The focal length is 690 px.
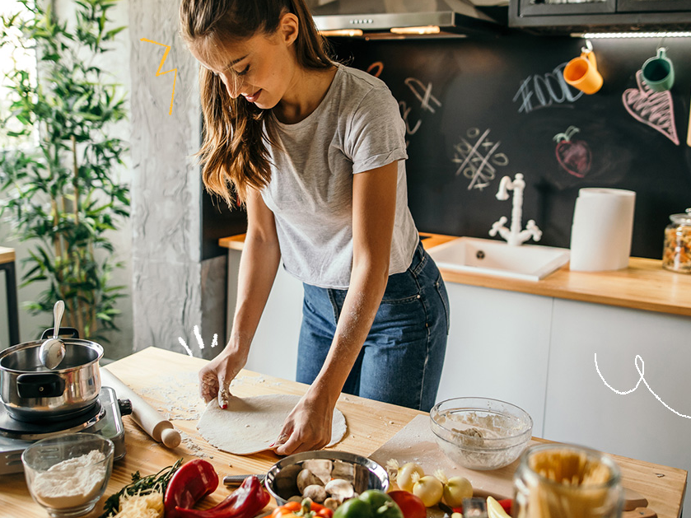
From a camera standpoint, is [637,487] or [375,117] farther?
[375,117]

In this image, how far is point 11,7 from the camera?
3.23 m

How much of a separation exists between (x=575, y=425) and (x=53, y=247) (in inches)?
98.1

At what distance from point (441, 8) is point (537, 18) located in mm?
314

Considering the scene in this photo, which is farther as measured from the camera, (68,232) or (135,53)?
(68,232)

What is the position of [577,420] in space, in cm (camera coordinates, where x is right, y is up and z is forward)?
(70, -48, 209)

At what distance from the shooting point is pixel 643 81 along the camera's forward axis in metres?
2.40

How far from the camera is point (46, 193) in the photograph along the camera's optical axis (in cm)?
310

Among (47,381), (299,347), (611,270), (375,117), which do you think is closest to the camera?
(47,381)

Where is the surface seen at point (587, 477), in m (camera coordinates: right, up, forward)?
(0.24, -0.22, 0.69)

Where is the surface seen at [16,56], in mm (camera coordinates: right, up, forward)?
(-1562, 964, 3222)

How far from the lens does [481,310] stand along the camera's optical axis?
7.19 feet

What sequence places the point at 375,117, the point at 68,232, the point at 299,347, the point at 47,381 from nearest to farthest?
the point at 47,381, the point at 375,117, the point at 299,347, the point at 68,232

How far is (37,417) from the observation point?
1.06 meters

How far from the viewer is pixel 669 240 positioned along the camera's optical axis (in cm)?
233

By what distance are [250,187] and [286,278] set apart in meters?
1.10

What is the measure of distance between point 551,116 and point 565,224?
41 centimetres

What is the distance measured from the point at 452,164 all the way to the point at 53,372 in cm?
202

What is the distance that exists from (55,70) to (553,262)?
222 centimetres

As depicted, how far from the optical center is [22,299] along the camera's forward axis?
3.47 metres

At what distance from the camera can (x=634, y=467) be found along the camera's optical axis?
1.12 metres

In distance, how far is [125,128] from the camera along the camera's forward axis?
3.18m

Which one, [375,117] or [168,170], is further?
[168,170]
